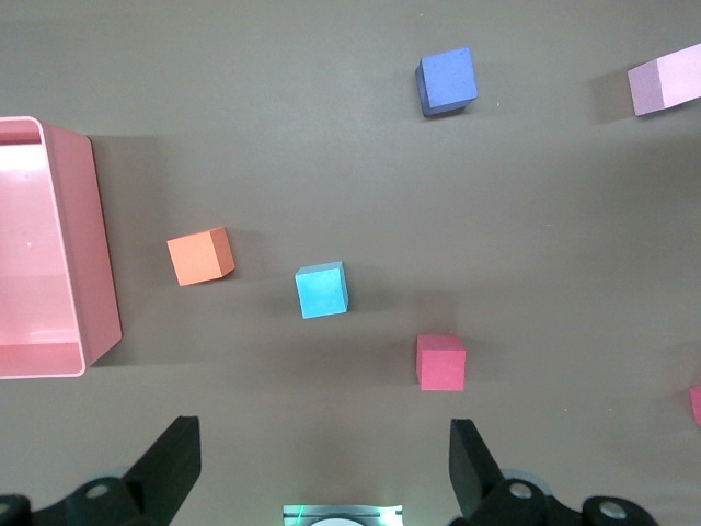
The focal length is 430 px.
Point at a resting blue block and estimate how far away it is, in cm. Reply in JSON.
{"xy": [446, 82], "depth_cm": 50.2}
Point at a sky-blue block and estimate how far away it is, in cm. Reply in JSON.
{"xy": [322, 289], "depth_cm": 54.9}
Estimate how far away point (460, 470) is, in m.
0.14
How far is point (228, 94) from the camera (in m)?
0.57
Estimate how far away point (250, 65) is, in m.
0.56
